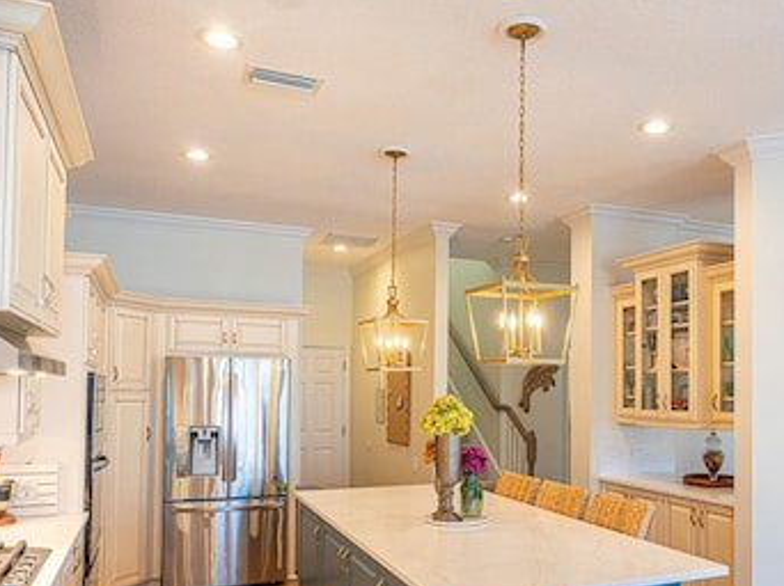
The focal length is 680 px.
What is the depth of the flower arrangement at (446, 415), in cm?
302.3
